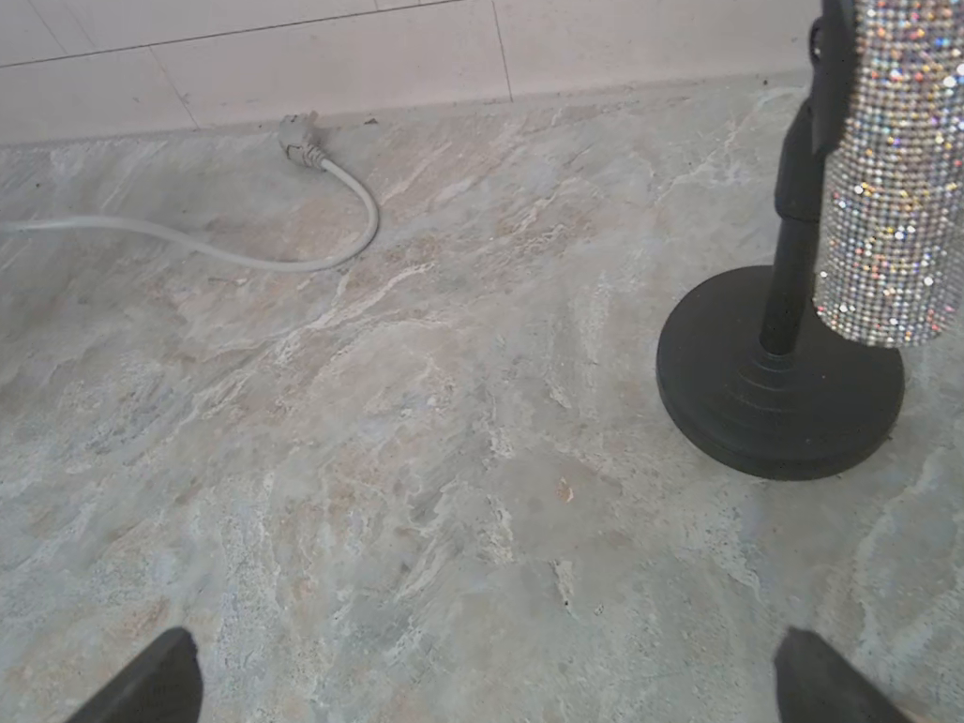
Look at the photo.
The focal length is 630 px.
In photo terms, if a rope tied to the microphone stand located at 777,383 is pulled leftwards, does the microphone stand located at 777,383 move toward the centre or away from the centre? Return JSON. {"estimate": "toward the centre"}
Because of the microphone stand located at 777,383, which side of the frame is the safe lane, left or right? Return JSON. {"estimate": "left"}
